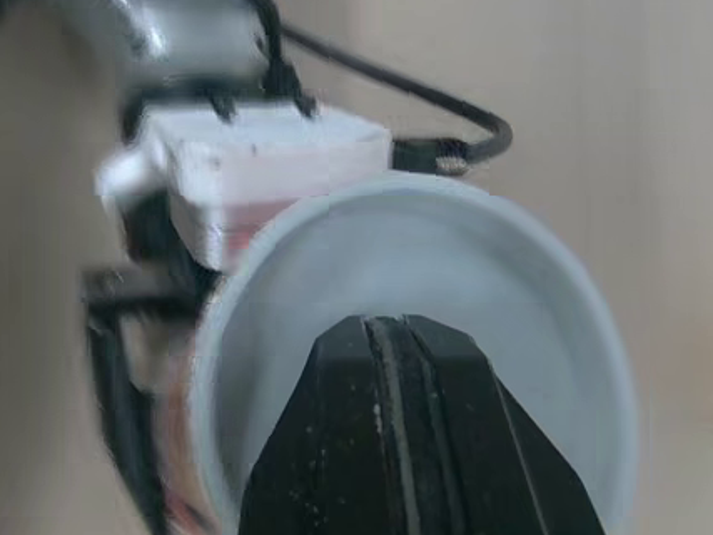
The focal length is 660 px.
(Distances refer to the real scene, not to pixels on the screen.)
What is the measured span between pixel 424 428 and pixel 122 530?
0.516ft

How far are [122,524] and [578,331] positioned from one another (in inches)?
5.88

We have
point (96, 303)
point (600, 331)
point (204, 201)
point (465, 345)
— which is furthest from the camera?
point (96, 303)

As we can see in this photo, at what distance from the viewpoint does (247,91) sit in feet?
0.703

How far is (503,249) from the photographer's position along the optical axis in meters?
0.110

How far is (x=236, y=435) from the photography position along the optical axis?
0.093m

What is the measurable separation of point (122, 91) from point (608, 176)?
0.224 meters

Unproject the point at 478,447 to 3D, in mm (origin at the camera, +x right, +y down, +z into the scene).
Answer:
(12, 18, 64)

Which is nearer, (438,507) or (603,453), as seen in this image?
(438,507)

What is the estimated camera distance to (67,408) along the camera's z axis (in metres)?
0.195

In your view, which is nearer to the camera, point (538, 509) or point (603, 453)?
point (538, 509)

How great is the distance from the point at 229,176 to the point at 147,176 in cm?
6.3

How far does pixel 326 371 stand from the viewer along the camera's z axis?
0.073 meters

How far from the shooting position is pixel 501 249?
11.0cm

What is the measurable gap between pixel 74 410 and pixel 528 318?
0.147 meters

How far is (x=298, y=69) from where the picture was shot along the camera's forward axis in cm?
26.5

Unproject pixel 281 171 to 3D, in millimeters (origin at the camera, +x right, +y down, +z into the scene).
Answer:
(-16, -21, 142)

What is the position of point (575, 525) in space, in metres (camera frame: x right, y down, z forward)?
(0.020, 0.024, 0.061)

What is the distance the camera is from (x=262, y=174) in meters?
0.140

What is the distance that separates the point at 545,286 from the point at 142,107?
0.469ft

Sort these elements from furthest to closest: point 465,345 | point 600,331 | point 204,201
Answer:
point 204,201 → point 600,331 → point 465,345

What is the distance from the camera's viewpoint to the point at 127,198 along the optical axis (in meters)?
0.194

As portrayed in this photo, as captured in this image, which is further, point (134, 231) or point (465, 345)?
point (134, 231)
